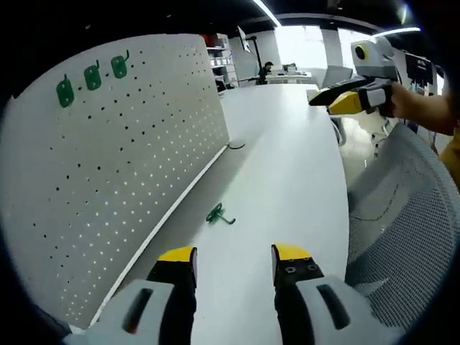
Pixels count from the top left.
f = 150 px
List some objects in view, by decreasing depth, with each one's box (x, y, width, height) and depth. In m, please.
gray mesh chair: [320, 65, 33, 81]; 0.764 m
green hook: [206, 203, 30, 22]; 0.283 m

